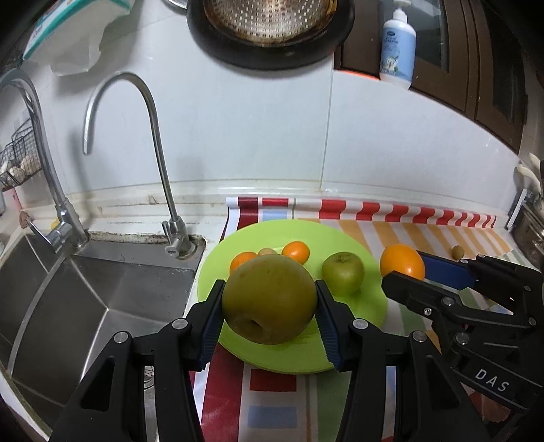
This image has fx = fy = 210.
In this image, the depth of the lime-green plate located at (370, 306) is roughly 21 centimeters.
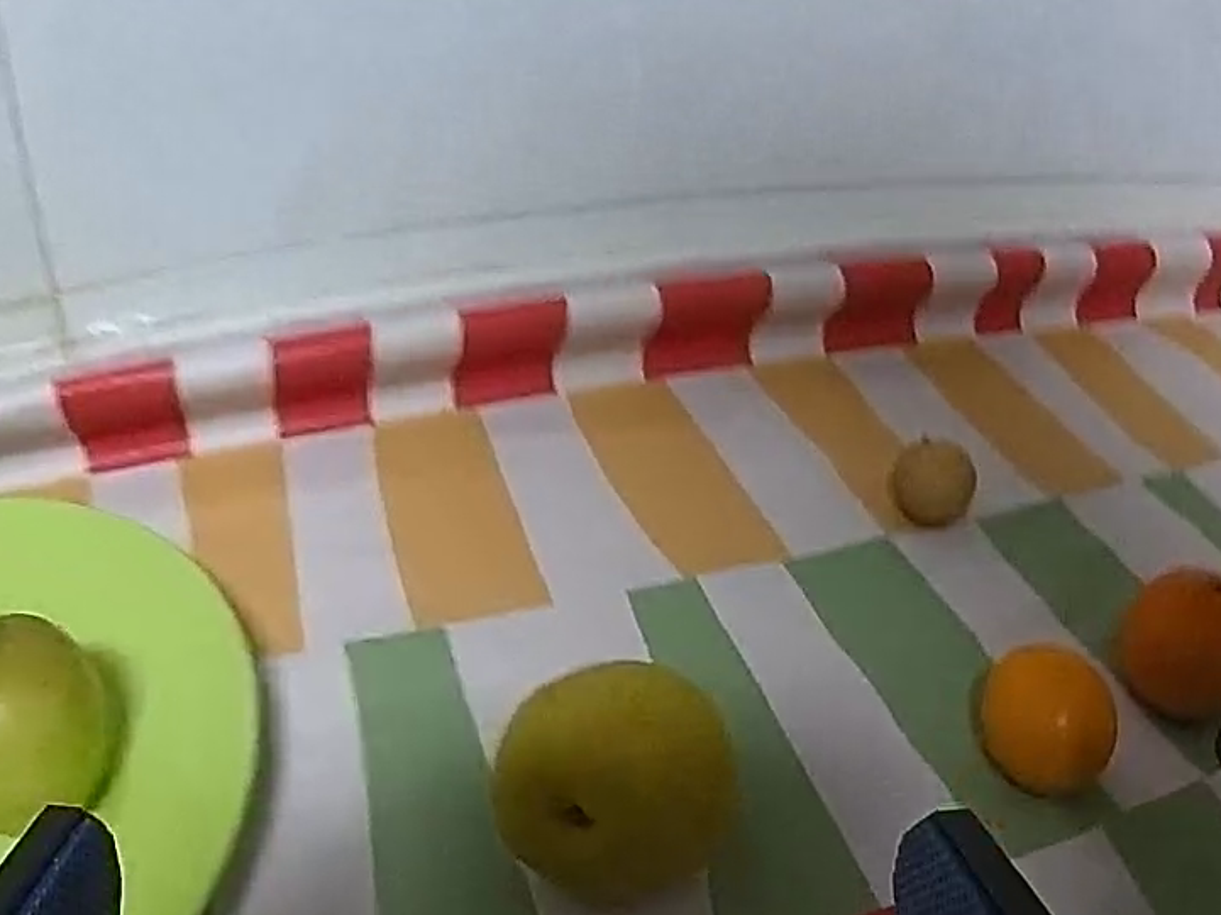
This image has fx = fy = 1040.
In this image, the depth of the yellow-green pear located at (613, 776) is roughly 19 centimeters.
